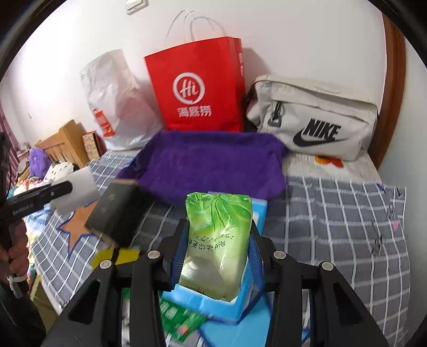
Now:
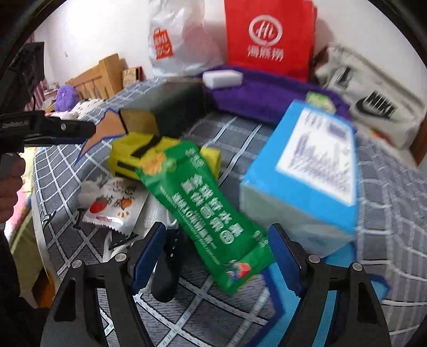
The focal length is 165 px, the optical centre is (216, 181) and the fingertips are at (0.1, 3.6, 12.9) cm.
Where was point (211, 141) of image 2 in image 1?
[155, 237]
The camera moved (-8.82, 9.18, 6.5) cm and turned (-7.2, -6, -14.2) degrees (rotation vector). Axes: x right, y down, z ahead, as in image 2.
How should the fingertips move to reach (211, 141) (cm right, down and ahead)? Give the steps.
Same point in image 1: (155, 237)
Lens distortion: too large to triangulate
Estimated depth ≈ 21.5 cm
Right of the camera ≈ -0.7 cm
Down from the camera ≈ -5.4 cm
Offset = (right, down, depth) − fingertips = (-0.7, -5.4, 21.5) − (0.1, 3.6, 12.9) = (-0.8, -9.0, 8.6) cm
Between the fingers? no
